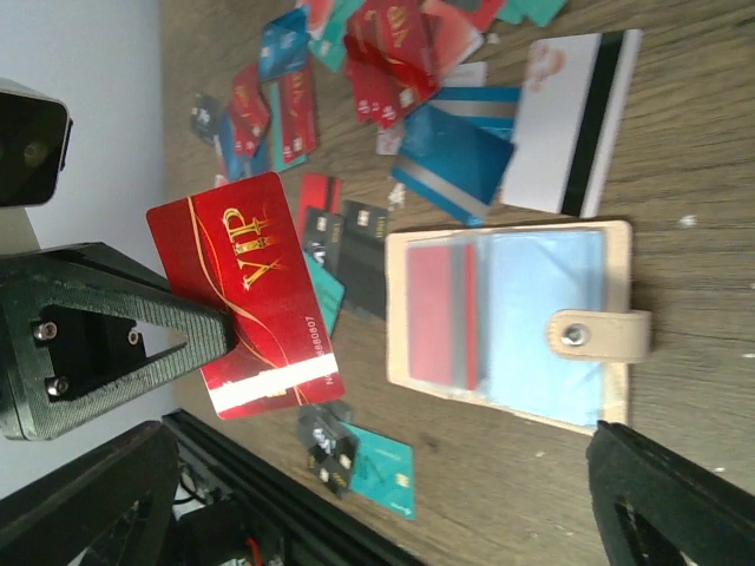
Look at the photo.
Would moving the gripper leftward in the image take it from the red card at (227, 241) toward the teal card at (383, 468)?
No
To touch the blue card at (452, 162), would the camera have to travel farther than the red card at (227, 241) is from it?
Yes
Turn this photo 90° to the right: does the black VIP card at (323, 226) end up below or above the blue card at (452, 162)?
Above
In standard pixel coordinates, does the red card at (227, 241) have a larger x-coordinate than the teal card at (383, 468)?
No
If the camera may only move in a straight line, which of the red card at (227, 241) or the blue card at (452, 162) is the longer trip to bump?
The blue card
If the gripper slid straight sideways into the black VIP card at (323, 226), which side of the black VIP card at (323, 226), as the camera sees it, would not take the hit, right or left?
Left
